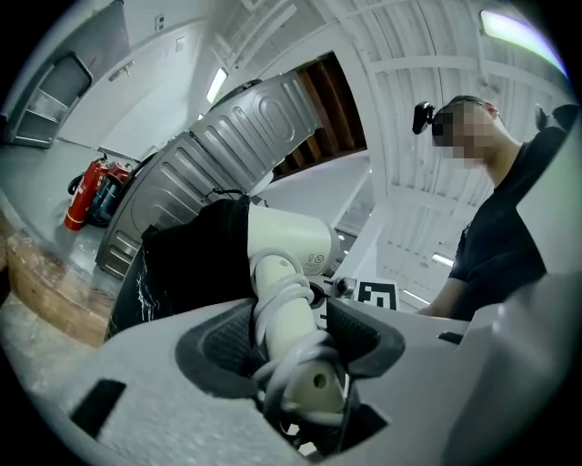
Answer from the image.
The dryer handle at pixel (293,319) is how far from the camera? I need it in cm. Roughly 7.4 centimeters from the viewpoint.
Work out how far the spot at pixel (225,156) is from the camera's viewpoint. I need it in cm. It's roughly 61.7 centimeters from the lens.
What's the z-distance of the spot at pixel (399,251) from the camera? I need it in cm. Roughly 293.4 centimeters.
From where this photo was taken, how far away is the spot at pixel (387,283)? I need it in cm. Its depth is about 17.7 centimeters.
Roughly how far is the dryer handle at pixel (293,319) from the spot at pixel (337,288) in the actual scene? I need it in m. ~0.151 meters
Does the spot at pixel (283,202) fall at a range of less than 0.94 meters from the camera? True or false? False.
